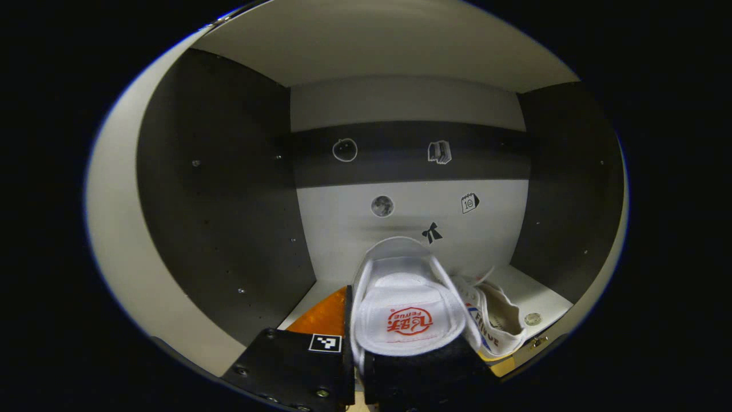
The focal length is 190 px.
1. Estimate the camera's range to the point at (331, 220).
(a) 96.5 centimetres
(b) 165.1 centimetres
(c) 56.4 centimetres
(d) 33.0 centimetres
(d) 33.0 centimetres
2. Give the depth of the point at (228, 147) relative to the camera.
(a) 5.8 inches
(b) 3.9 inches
(a) 5.8 inches
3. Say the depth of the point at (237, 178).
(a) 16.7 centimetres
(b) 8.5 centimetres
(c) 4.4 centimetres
(a) 16.7 centimetres
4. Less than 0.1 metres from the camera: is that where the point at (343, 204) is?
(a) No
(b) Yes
(a) No
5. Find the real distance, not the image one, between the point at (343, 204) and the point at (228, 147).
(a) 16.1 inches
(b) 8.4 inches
(b) 8.4 inches
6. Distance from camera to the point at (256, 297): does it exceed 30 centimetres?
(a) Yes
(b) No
(b) No
